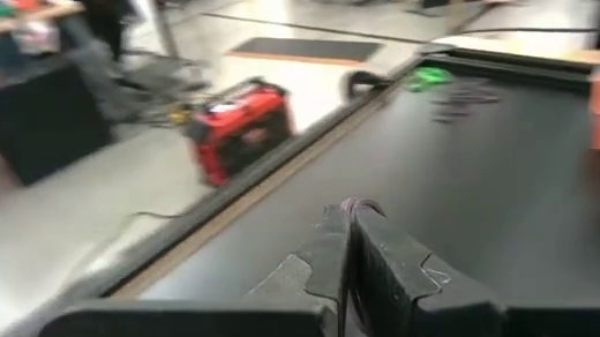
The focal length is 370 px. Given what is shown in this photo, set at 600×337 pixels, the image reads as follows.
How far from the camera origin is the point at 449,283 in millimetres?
62

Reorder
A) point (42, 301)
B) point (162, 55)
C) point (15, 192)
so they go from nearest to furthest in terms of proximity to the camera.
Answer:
point (42, 301) < point (15, 192) < point (162, 55)

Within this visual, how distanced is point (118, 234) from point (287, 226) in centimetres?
157.1

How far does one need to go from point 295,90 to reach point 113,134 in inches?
49.87

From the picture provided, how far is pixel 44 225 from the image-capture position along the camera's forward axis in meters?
1.910

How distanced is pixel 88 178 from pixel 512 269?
7.714ft

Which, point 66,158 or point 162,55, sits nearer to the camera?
point 66,158

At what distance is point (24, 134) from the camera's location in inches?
86.86

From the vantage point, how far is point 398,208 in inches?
16.13

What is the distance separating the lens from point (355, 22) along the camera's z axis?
358.8 cm

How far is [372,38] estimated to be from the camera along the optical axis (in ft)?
10.424

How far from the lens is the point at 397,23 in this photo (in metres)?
3.353

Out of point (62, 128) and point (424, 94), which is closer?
point (424, 94)

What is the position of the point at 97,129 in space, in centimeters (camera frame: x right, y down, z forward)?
(-129.8, -24.9, 244.4)

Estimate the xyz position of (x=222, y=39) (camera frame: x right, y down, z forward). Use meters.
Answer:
(-0.804, -1.335, 3.873)

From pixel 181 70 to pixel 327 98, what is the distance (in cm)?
157.8

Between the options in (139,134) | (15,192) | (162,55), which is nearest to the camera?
(15,192)

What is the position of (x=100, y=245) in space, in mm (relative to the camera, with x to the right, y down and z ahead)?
(-888, 342, 1715)

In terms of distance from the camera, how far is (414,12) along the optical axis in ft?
11.570

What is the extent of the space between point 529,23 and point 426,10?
999mm

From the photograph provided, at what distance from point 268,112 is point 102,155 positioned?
1.268 metres

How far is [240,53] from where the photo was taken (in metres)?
3.450
